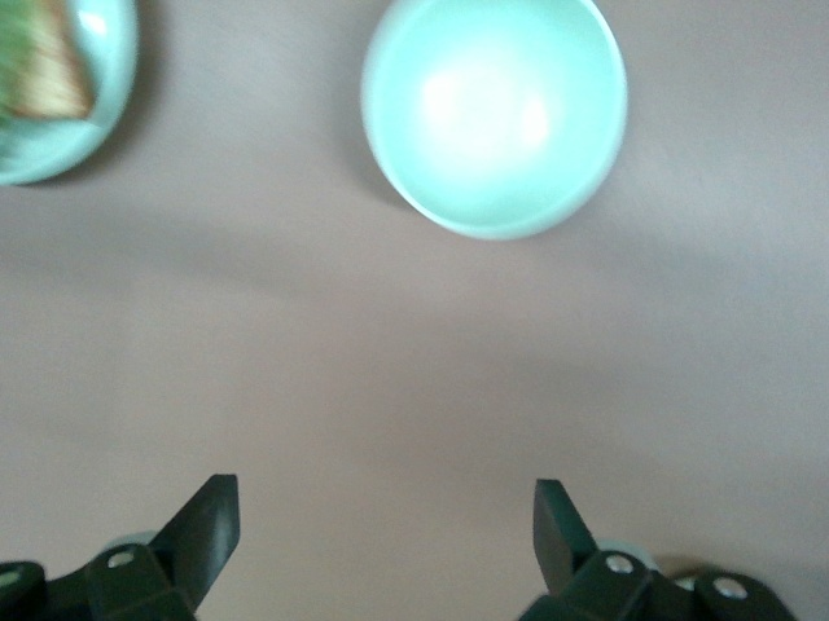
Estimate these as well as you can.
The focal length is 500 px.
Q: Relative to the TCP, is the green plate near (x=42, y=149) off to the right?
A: no
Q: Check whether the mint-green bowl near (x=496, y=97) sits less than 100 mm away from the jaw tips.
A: no
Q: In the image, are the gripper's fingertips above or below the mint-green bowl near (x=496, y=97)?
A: below
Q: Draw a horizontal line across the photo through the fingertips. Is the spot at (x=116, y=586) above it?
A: no
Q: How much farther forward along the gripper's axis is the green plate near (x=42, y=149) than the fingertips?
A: around 0.157 m
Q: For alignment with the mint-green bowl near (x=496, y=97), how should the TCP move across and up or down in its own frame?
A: right by 0.057 m and up by 0.182 m
